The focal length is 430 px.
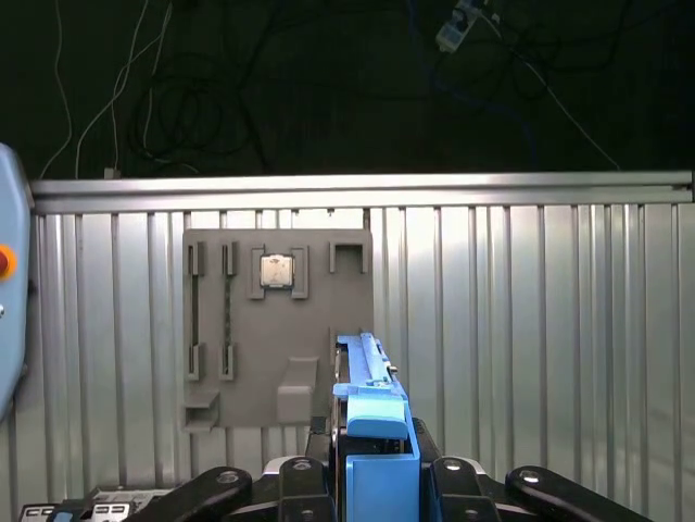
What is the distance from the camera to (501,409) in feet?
1.590

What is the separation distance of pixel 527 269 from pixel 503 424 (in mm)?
178

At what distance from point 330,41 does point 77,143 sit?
81.5cm

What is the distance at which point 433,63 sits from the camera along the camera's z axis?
129.8 centimetres

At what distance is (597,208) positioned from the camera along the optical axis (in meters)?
0.487

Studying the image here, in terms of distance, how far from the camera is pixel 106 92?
4.165ft

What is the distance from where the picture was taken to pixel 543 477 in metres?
0.103

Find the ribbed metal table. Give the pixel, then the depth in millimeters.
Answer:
(522, 327), 485 millimeters

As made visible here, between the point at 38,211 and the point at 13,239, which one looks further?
the point at 38,211

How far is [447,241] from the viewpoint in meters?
0.481

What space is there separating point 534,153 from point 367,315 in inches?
42.99

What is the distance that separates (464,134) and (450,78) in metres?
0.173

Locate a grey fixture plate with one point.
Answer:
[249, 375]

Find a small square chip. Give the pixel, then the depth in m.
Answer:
[278,270], 0.455 m

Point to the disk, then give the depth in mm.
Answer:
(366, 371), 168 mm

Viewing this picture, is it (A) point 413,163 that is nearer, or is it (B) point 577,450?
(B) point 577,450

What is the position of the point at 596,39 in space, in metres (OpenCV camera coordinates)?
(0.770, -0.702, 1.314)

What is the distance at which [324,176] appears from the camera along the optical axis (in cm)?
47.6

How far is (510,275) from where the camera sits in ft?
1.589

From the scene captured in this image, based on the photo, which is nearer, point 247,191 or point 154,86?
point 247,191

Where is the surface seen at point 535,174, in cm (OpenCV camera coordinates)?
(21.2, -10.4, 48.2)
